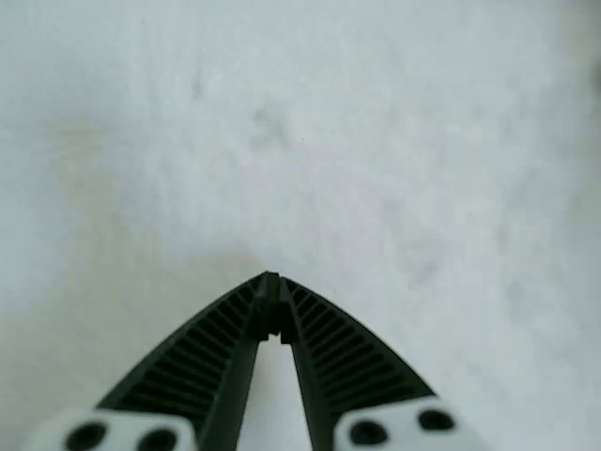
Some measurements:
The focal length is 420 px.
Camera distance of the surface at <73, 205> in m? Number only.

0.176

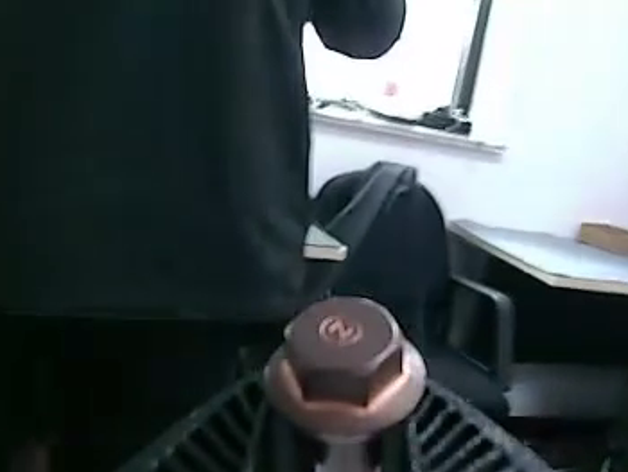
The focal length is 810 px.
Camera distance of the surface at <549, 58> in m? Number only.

2.274

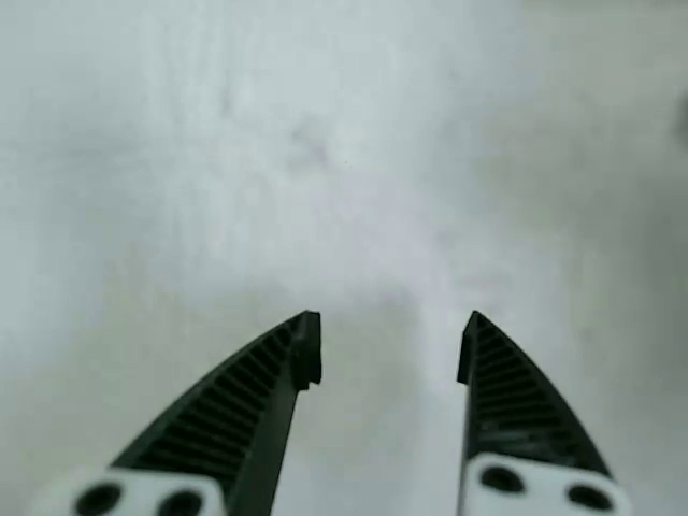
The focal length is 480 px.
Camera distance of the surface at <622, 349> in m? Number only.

0.141

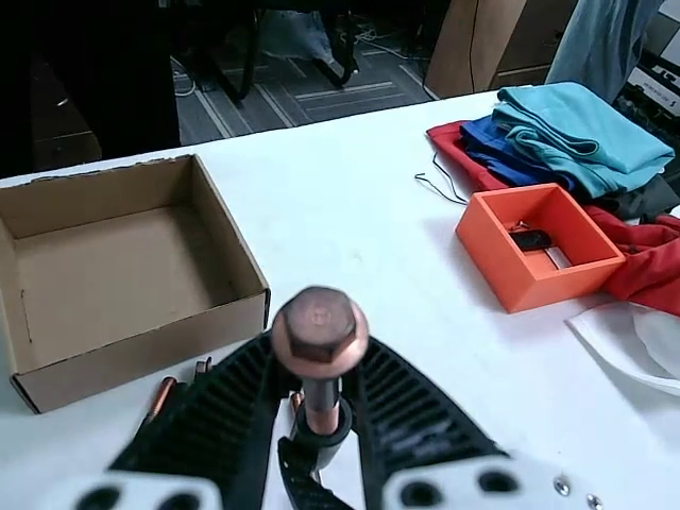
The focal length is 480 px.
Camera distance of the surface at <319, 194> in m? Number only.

0.485

